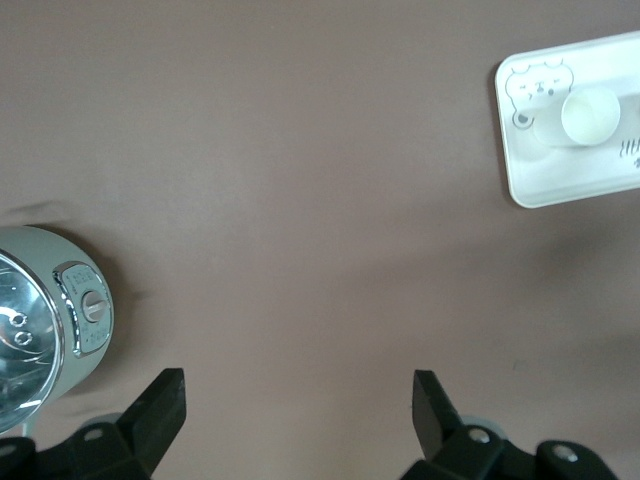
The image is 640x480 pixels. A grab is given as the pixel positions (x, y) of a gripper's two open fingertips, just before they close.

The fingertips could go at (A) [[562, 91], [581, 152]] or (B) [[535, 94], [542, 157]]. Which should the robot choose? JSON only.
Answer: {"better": "A", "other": "slips"}

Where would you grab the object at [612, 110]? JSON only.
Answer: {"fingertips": [[566, 89], [581, 154]]}

